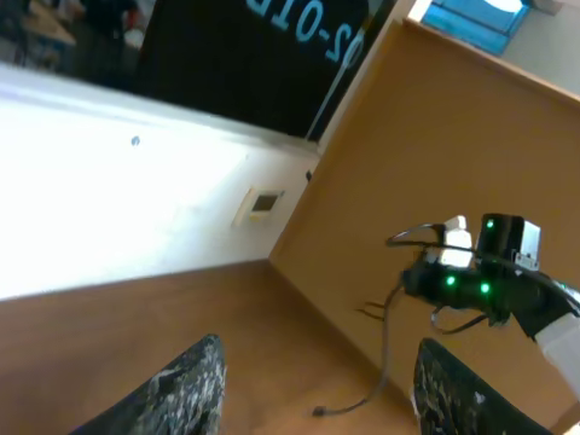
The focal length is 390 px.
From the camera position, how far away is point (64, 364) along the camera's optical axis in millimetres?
662

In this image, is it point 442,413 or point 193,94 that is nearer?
point 442,413

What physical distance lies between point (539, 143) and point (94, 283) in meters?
0.967

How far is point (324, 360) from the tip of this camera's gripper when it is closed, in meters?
0.935

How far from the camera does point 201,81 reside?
772mm

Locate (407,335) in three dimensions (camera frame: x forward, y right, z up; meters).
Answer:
(0.991, 0.306, -0.306)

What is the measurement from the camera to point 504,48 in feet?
5.882

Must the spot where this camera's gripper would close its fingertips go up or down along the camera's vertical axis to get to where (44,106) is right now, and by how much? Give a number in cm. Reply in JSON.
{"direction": "up", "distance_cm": 18.8}

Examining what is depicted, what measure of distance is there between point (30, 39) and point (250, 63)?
38.4 centimetres

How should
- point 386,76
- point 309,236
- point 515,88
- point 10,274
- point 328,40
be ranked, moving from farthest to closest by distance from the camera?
point 309,236
point 386,76
point 328,40
point 515,88
point 10,274

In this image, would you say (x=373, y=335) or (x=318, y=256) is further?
(x=318, y=256)

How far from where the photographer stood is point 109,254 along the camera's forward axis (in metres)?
0.812

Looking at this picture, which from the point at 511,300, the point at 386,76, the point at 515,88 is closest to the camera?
the point at 511,300

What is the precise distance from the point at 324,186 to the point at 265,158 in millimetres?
240

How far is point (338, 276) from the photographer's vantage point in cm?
111.7

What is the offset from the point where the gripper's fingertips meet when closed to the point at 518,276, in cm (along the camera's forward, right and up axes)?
(32.8, 25.3, -3.3)

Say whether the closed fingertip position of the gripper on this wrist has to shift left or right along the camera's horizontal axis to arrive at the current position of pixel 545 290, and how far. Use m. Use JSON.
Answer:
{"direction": "right", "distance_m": 0.265}

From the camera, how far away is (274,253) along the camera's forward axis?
49.73 inches

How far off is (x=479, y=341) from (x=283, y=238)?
0.628 metres

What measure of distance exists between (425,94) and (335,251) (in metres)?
0.486

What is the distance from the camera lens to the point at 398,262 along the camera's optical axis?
999 mm

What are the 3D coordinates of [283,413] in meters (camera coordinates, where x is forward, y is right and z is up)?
(0.771, -0.012, -0.386)

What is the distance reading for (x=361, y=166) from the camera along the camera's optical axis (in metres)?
1.058

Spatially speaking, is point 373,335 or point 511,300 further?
point 373,335

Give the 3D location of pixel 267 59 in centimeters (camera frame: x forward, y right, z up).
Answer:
(84.5, -4.6, 33.7)

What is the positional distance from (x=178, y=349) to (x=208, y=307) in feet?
0.524

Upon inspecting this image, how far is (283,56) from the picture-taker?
86.4cm
